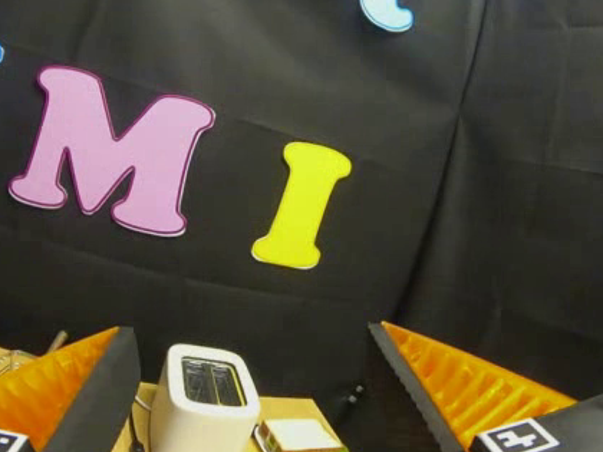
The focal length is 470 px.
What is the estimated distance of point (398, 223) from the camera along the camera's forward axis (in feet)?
3.678

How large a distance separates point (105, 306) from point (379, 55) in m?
0.899

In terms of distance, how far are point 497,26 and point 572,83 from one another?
0.318 meters

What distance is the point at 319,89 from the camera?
38.40 inches

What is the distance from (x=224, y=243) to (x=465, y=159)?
2.074ft

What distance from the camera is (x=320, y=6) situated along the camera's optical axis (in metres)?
0.935

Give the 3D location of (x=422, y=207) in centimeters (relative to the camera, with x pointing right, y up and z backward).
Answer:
(30.5, 4.4, -113.9)

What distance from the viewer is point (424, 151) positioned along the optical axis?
1.104 meters

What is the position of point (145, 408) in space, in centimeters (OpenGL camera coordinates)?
(-25.9, -38.6, -73.9)

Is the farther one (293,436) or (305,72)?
(305,72)

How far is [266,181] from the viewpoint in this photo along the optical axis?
980 millimetres

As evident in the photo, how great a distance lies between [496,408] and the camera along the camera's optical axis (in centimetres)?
10.7

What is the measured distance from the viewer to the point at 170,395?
570 millimetres

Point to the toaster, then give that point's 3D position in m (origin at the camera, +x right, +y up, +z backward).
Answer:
(204,408), at (-0.116, -0.278, -0.556)

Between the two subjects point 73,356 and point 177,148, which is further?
point 177,148

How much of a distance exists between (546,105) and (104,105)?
38.31 inches

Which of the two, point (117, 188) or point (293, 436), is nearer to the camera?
point (293, 436)

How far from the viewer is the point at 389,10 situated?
98.9 cm

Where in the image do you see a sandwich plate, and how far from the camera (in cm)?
(303, 441), 66.6 cm
